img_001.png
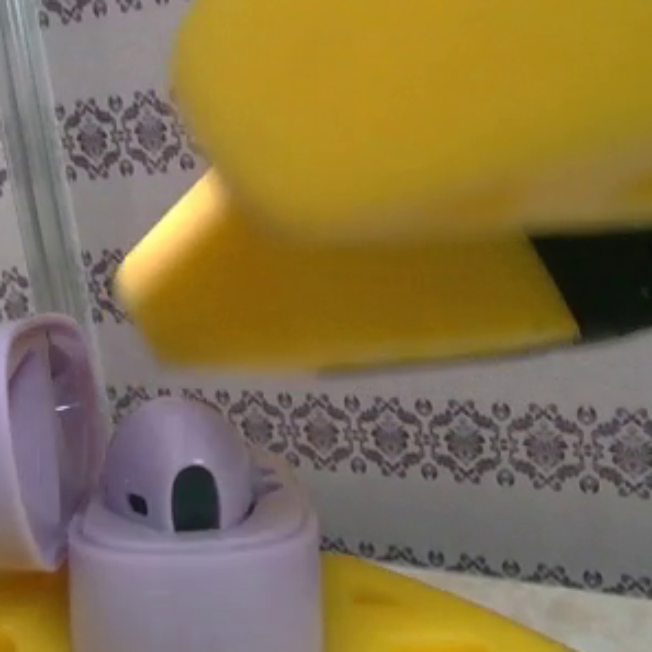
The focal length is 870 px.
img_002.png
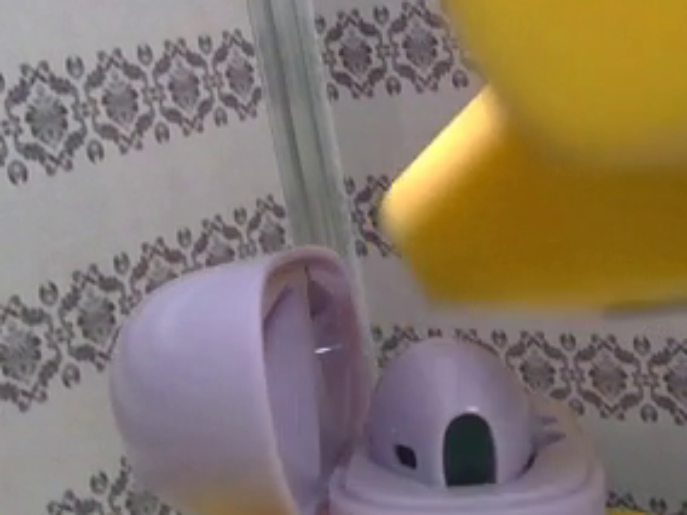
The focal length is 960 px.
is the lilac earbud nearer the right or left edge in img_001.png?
Left.
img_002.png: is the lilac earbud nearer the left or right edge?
Right.
